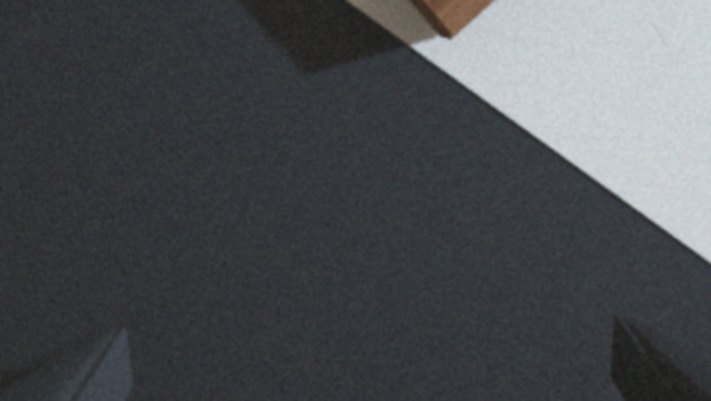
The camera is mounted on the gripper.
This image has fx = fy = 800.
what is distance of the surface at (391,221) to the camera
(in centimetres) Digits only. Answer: 27.6
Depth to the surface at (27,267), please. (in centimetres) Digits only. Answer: 28.1
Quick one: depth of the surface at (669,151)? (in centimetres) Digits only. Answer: 26.9
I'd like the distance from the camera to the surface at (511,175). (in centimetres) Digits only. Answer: 27.3
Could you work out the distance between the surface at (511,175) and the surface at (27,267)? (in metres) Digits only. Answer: 0.171
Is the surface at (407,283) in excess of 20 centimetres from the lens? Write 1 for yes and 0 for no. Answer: 1
